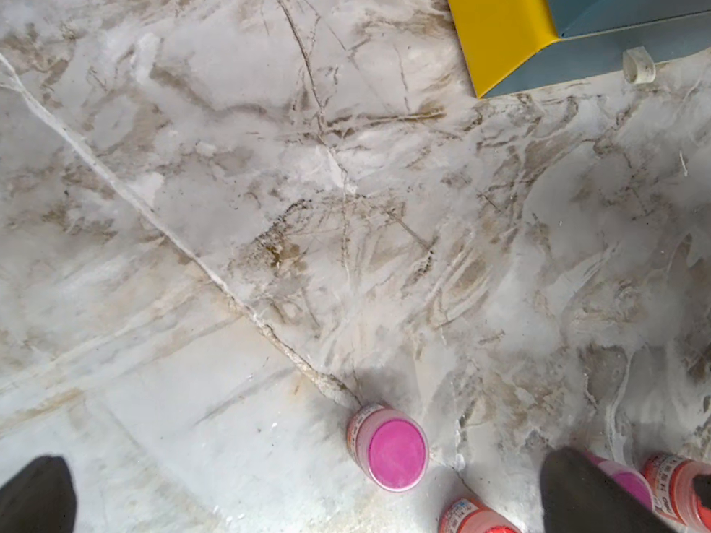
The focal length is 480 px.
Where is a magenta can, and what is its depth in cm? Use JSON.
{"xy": [388, 446], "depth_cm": 23.2}
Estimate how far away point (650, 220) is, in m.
0.323
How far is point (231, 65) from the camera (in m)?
0.289
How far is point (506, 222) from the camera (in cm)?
30.3
